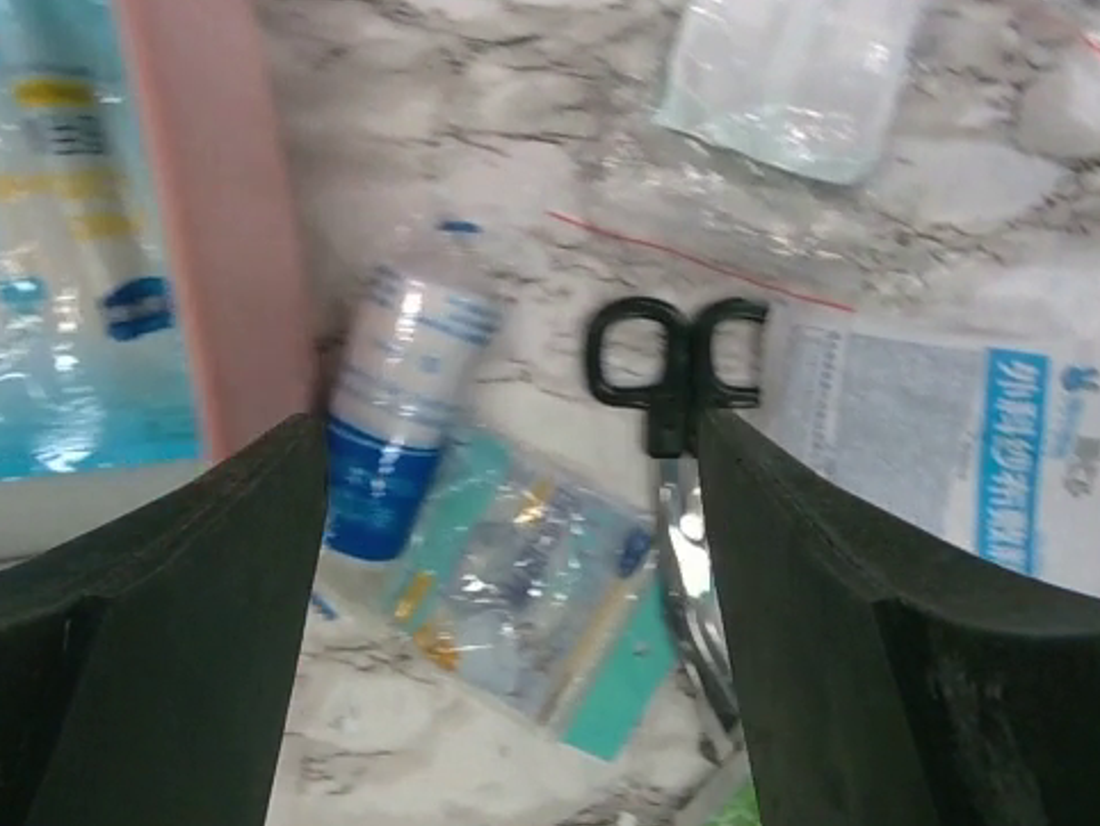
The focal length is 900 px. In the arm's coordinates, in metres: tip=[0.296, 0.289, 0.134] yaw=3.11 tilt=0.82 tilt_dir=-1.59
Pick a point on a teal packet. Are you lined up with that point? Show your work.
Teal packet: pixel (67, 334)
Going straight down, the gripper lands at: (533, 362)
Offset right in the picture ≈ -0.127 m
Offset up in the picture ≈ 0.012 m
Picture right, in the arm's axes = (cos(yaw), sin(yaw)) = (cos(3.11), sin(3.11)) = (-1.000, 0.032)
Picture up, in the arm's axes = (-sin(yaw), cos(yaw)) = (-0.032, -1.000)
Move = offset right × picture right + offset up × picture up = -0.127 × (-1.000, 0.032) + 0.012 × (-0.032, -1.000) = (0.127, -0.016) m
New position = tip + move = (0.296, 0.289) + (0.127, -0.016) = (0.423, 0.273) m
Distance to move = √(0.127² + (-0.016)²) = 0.128 m
Lined up (within 0.02 m)? 0.128 ≥ 0.02, so no
